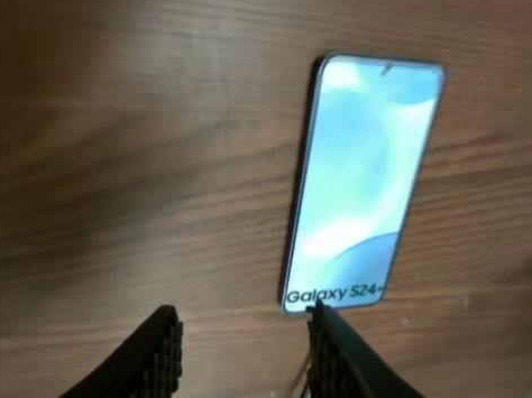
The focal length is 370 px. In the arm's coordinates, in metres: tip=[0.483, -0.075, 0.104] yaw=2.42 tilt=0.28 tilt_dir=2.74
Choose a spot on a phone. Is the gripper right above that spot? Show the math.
Phone: pixel (358, 185)
Spot straight below the gripper: (179, 189)
Offset right in the image ~ 0.102 m
Offset up in the image ~ -0.004 m
Image right, in the arm's axes = (cos(yaw), sin(yaw)) = (cos(2.42), sin(2.42)) = (-0.751, 0.661)
Image up, in the arm's axes = (-sin(yaw), cos(yaw)) = (-0.661, -0.751)
Move = offset right * image right + offset up * image up = 0.102 * (-0.751, 0.661) + (-0.004) * (-0.661, -0.751) = (-0.074, 0.070) m
Target = tip + move = (0.483, -0.075) + (-0.074, 0.070) = (0.409, -0.005) m
Distance to move = sqrt((-0.074)**2 + 0.070**2) = 0.102 m
Lined up (within 0.02 m)? 0.102 >= 0.02, so no
